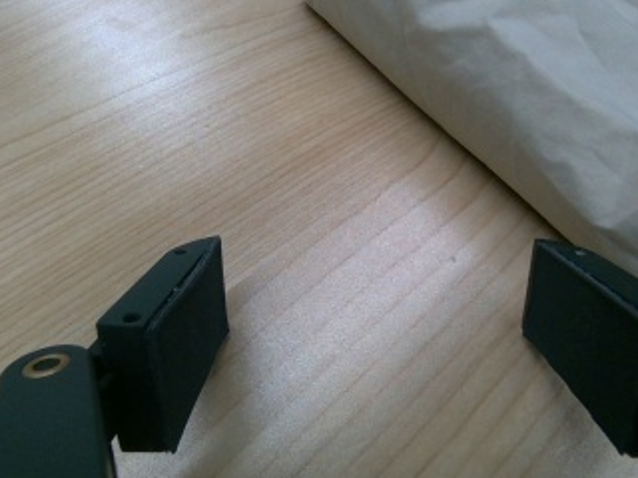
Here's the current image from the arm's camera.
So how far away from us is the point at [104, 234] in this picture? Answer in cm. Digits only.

11.7

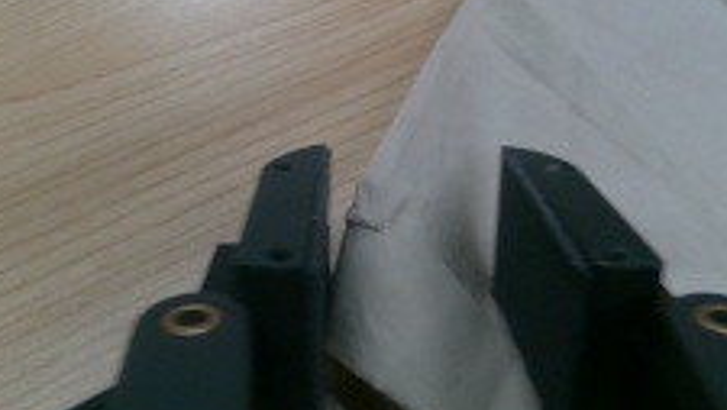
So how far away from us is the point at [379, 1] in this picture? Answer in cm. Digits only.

14.0

